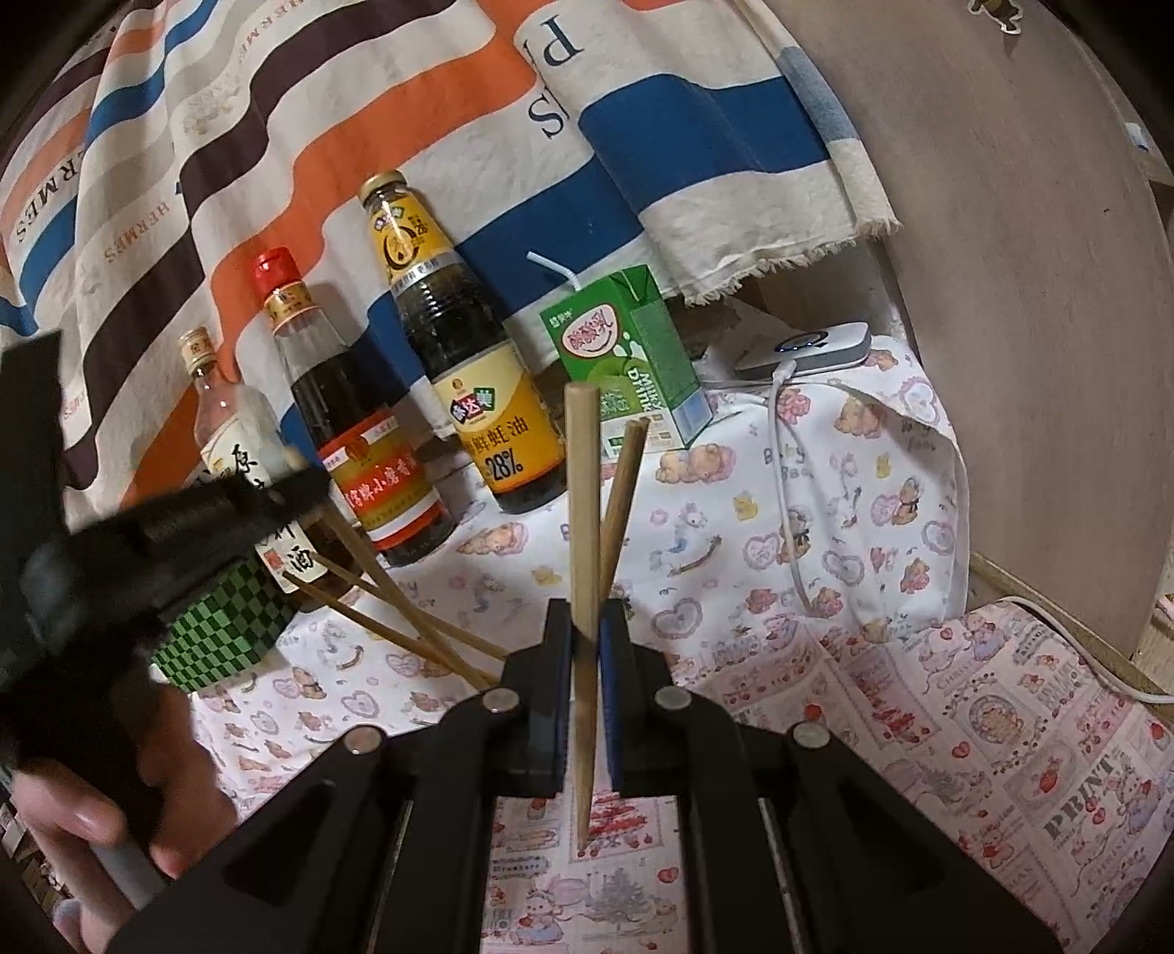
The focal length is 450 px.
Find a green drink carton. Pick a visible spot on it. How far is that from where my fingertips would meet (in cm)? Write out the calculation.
Where the fingertips would meet: pixel (587, 619), depth: about 12.9 cm
Green drink carton: pixel (632, 359), depth: about 24.3 cm
Forward = object depth - fingertip depth = 24.3 - 12.9 = 11.4 cm
Right of the fingertips: about 2.6 cm
Down from the fingertips: about -11.2 cm
Total distance = sqrt(forward^2 + right^2 + down^2) = sqrt(11.4^2 + 2.6^2 + (-11.2)^2) = 16.2 cm
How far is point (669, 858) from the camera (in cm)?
16.7
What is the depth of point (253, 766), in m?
0.34
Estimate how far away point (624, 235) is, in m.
0.27
